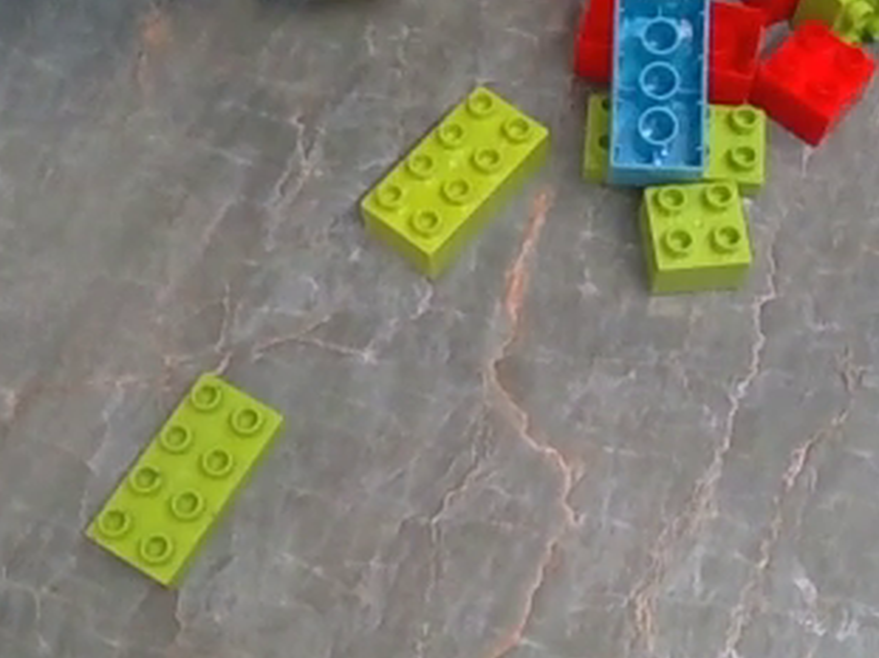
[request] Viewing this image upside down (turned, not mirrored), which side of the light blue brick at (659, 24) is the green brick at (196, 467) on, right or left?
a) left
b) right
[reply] b)
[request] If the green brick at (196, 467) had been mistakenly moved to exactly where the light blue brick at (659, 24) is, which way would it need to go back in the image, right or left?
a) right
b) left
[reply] b)
